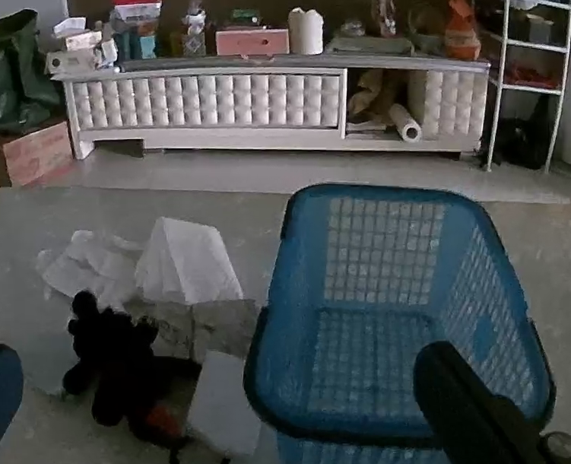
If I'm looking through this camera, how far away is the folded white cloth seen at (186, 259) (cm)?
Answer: ~43.4 cm
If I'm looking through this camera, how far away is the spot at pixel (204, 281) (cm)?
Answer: ~42.2 cm
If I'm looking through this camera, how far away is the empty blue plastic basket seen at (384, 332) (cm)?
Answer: ~39.8 cm
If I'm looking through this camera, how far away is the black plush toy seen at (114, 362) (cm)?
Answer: ~30.4 cm
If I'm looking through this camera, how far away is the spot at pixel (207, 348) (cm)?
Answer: ~36.3 cm
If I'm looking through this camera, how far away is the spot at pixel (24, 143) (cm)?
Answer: ~150.9 cm
